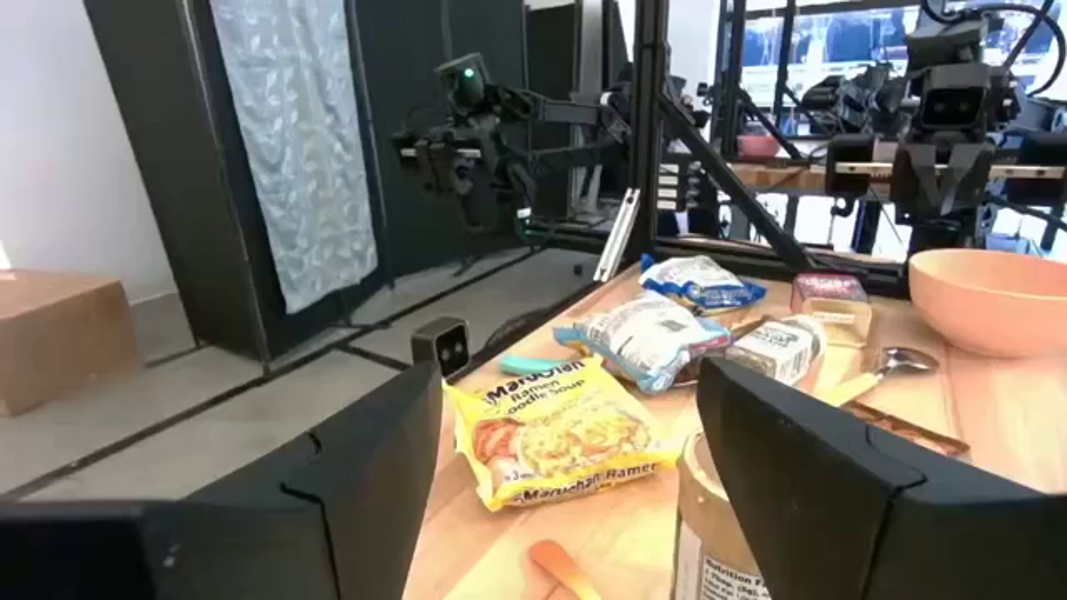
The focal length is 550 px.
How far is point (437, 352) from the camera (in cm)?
48.3
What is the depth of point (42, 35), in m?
2.208
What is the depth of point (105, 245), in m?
2.512
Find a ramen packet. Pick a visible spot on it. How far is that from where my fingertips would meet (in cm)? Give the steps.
Where the fingertips would meet: at (584, 388), depth ~ 10.9 cm
Ramen packet: at (567, 435), depth ~ 34.3 cm
Ahead = object depth - fingertip depth = 34.3 - 10.9 = 23.4 cm
Right of the fingertips ~ 1.2 cm
Down from the fingertips ~ 7.0 cm
Total distance = sqrt(ahead**2 + right**2 + down**2) = sqrt(23.4**2 + 1.2**2 + 7.0**2) = 24.5 cm
